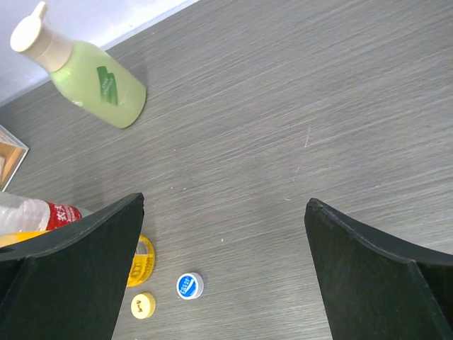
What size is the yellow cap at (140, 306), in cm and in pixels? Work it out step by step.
Physical size ≈ 3.2 cm
Opposite edges: (131, 306), (155, 306)
Size in pixels = 155 - 131 = 24 px
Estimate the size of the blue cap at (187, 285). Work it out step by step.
Physical size ≈ 3.4 cm
Opposite edges: (176, 288), (204, 283)
Size in pixels = √((204 - 176)² + (288 - 283)²) = 28 px
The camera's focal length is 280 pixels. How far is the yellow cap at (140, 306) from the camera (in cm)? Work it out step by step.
Depth = focal length · physical size / size in pixels = 280 · 3.2 / 24 = 37.3 cm
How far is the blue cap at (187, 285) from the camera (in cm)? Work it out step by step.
Depth = focal length · physical size / size in pixels = 280 · 3.4 / 28 = 34.0 cm
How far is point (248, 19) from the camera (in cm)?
43.0
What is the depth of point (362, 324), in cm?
8.5
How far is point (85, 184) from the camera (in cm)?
46.1
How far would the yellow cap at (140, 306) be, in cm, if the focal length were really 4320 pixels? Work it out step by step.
Depth = focal length · physical size / size in pixels = 4320 · 3.2 / 24 = 576.0 cm
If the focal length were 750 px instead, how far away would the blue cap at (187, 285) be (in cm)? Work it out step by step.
Depth = focal length · physical size / size in pixels = 750 · 3.4 / 28 = 91.1 cm
